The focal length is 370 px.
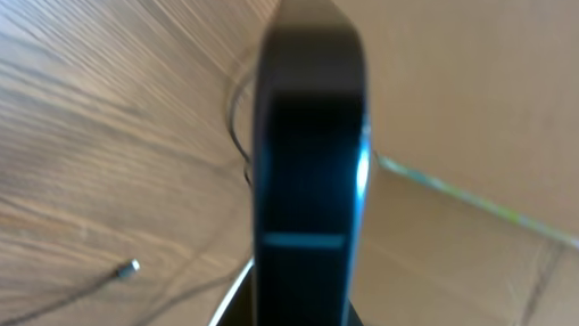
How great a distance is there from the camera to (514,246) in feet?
2.92

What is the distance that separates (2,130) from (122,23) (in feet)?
0.44

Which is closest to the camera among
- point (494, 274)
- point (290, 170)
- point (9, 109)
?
point (290, 170)

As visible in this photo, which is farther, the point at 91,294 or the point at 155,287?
the point at 155,287

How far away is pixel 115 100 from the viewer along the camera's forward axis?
0.35 metres

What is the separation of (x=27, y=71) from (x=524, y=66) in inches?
19.15

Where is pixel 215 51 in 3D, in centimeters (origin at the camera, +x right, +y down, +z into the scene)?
(-8.7, -13.0, 42.8)

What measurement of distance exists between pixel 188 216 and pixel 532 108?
0.47 m

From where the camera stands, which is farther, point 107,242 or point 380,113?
point 380,113

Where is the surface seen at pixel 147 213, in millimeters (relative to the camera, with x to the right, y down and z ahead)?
(-168, 60, 434)

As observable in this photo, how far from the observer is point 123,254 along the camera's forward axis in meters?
0.43

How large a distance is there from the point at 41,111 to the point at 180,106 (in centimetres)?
14.3

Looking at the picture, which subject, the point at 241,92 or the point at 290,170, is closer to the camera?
the point at 290,170

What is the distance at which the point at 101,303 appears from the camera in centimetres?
42.9

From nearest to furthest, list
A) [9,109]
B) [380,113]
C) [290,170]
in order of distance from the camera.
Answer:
[290,170], [9,109], [380,113]

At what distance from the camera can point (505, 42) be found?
39.4 cm

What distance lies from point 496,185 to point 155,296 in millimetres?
681

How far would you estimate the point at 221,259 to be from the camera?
59.3 centimetres

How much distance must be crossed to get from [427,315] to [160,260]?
68.5 cm

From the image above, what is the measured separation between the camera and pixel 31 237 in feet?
1.09

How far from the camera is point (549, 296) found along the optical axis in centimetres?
83.0

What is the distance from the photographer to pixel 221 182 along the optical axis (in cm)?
52.3

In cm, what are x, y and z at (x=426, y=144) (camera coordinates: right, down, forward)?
(28.0, -3.9, 76.5)
